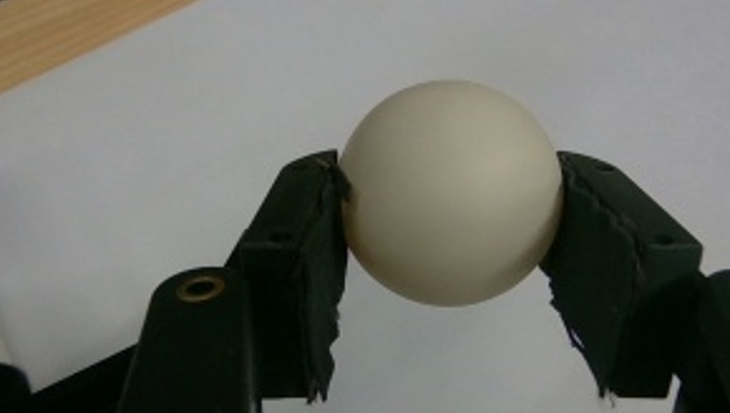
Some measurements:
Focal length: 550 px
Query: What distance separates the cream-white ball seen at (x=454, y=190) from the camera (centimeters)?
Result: 8.5
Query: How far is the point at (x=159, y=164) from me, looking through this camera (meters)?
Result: 0.282
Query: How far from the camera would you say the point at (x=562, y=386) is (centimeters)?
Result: 23.1
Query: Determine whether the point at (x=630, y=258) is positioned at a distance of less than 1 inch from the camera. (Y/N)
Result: N
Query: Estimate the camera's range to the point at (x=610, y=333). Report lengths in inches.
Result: 3.1
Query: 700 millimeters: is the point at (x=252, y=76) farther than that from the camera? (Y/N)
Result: N
